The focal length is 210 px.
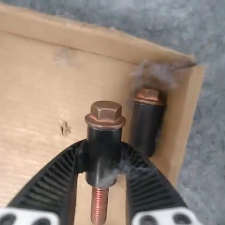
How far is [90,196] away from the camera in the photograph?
0.523 ft

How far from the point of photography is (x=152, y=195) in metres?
0.085

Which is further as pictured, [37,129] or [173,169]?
[37,129]

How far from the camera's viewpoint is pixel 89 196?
159 mm

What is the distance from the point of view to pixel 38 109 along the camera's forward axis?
15.6cm

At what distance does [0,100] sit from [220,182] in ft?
0.569

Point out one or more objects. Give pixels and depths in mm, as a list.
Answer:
- shallow brown cardboard box (18, 94): 156 mm
- copper-coloured hex-headed bolt (105, 115): 107 mm
- black cylindrical sleeve (101, 152): 109 mm

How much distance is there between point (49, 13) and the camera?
6.10 inches

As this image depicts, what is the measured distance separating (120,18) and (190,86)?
3.00 inches

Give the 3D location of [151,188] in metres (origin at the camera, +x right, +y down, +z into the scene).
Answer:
(0.016, 0.032, 0.088)

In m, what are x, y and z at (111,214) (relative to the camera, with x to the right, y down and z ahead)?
(-0.001, 0.077, 0.160)

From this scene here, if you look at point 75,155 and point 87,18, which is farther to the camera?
point 87,18

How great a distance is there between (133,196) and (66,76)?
0.326 feet

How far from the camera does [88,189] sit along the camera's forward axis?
15.9 cm

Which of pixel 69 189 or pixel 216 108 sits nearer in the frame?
pixel 69 189

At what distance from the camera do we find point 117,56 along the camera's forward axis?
0.470ft

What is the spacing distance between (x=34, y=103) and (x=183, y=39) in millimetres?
118

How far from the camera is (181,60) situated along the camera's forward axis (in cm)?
11.8
